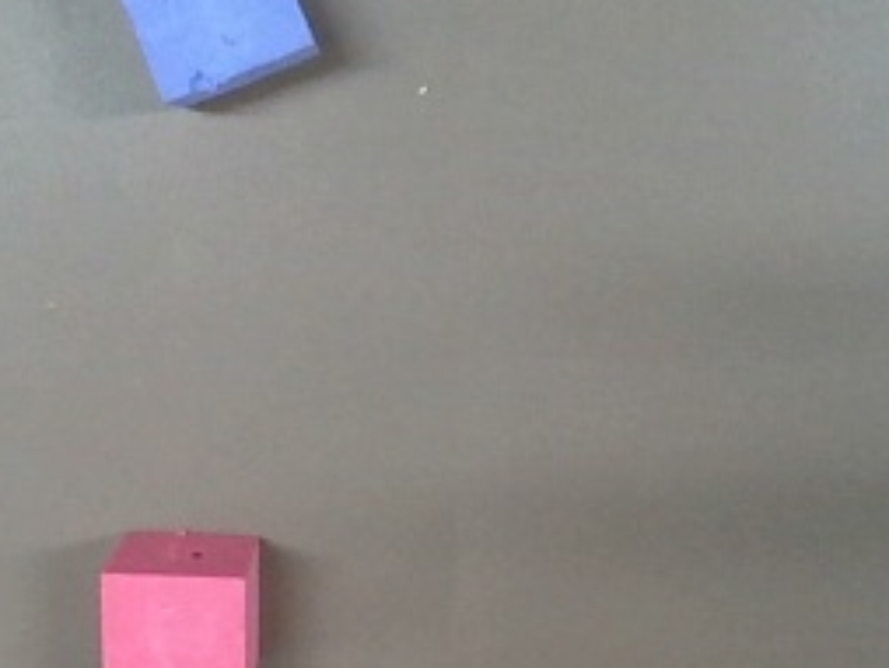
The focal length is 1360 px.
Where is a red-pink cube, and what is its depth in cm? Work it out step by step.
Pixel: (183, 624)
Endpoints: (99, 622), (260, 622)
Span in the image = 260 - 99 = 161 px
True span ≈ 6.6 cm
Depth = focal length × true span / span in the image = 1360 × 6.6 / 161 = 55.8 cm
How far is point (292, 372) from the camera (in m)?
0.59
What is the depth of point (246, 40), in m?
0.51
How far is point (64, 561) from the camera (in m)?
0.61
